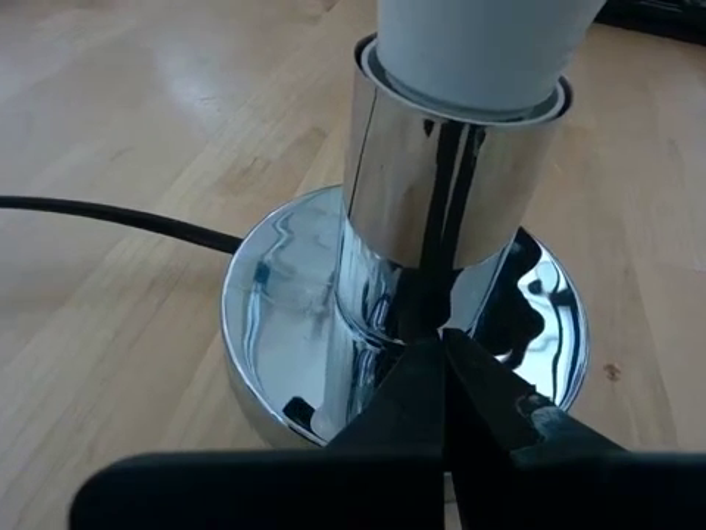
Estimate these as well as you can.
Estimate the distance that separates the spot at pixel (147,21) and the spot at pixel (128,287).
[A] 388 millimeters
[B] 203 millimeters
[B] 203 millimeters
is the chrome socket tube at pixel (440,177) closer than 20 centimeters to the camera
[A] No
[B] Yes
[B] Yes
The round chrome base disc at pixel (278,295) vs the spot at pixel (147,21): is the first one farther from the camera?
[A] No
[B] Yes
[A] No
